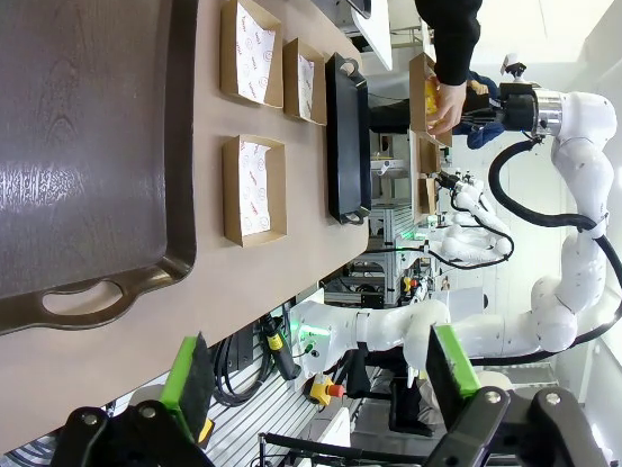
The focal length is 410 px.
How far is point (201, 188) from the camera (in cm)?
46.6
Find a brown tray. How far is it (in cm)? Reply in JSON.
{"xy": [88, 8], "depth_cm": 28.5}
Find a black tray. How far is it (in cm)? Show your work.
Position in the image: (349, 124)
Edge pixels: (346, 58), (350, 221)
Size in pixels = sqrt((350 - 346)^2 + (221 - 58)^2) = 163 px
Real size ≈ 40.1 cm
Depth = focal length * real size / size in pixels = 410 * 40.1 / 163 = 100.9 cm
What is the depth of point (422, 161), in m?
2.591
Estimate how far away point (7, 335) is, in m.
0.219
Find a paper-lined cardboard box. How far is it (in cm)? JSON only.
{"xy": [251, 66], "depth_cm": 56.8}
